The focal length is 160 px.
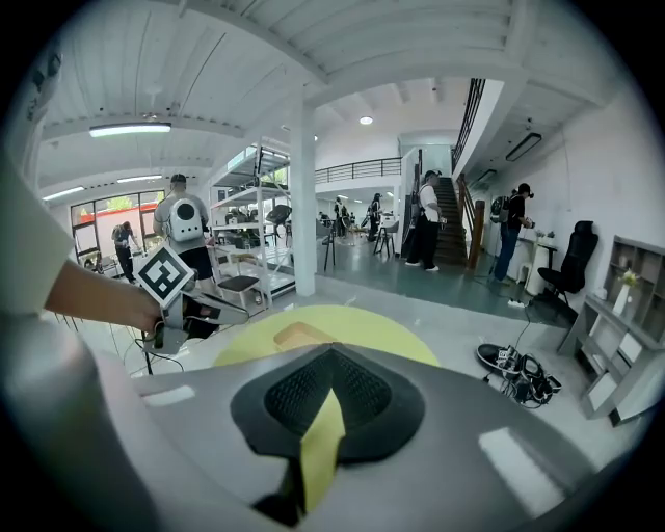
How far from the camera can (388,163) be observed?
18.548 ft

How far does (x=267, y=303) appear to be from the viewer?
1.920 m

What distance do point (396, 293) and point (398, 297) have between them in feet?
0.169

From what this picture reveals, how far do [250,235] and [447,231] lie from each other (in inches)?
160.07

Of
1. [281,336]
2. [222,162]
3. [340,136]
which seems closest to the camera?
[281,336]

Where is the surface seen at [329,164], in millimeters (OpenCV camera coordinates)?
(-176, -4948, 6761)

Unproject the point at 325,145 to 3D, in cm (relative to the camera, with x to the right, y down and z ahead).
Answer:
(-37.8, -589.3, 649.5)

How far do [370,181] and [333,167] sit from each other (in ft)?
6.195

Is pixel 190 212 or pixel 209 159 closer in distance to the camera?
pixel 190 212

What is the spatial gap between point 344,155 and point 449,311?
296.29 inches

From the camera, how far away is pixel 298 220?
1867 millimetres

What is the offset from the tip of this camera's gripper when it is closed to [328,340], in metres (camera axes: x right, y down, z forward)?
(-0.006, 0.147, 0.304)

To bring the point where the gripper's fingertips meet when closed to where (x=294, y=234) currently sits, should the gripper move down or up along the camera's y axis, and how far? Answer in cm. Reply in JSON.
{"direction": "up", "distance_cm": 48.1}

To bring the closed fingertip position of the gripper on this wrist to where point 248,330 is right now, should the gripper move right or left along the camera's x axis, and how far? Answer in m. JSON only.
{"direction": "left", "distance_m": 0.271}

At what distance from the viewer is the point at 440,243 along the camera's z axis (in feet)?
9.867

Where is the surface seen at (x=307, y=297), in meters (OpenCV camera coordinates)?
(-0.364, 0.413, 2.118)

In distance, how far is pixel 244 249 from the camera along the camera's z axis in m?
2.206

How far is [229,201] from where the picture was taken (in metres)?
1.941

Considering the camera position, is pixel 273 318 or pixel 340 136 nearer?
pixel 273 318

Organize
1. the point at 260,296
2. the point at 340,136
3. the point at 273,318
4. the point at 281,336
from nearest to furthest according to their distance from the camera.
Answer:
the point at 281,336
the point at 273,318
the point at 260,296
the point at 340,136

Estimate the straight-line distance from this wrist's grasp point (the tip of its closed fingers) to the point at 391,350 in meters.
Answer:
0.381

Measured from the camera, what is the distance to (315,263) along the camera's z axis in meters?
2.170

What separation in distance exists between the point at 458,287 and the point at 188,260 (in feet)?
10.613

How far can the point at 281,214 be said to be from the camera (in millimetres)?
1791

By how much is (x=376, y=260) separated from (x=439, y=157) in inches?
261.13

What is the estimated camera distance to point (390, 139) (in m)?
5.275

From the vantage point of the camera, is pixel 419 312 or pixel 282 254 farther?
pixel 282 254
